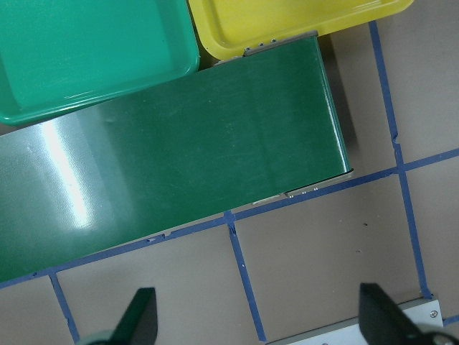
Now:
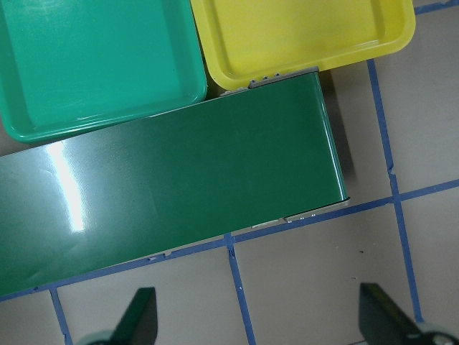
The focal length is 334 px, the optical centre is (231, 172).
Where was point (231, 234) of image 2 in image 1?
[231, 212]
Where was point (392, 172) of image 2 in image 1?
[396, 141]
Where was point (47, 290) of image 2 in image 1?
[47, 275]
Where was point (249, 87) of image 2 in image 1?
[244, 55]
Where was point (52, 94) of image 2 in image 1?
[36, 72]
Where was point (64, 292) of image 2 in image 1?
[64, 277]
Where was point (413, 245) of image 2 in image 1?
[418, 216]
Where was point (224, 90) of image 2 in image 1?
[218, 60]
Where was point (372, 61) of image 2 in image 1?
[374, 23]
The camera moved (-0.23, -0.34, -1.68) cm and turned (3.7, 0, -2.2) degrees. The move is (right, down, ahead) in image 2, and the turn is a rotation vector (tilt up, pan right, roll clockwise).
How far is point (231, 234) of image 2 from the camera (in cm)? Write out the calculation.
Match in image 1: (231, 212)
Lens distortion: small
Without the rotation = (231, 212) rotated by (-3.7, 0, 2.2) degrees = (229, 234)
Shift in x = 229 - 231 = -2 px, too small to triangulate
Depth ≈ 45.2 cm
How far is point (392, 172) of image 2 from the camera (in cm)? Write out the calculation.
Match in image 1: (396, 141)
Lens distortion: small
Without the rotation = (396, 141) rotated by (-3.7, 0, 2.2) degrees = (396, 169)
Shift in x = 396 - 392 = 4 px, too small to triangulate
Depth ≈ 45.6 cm
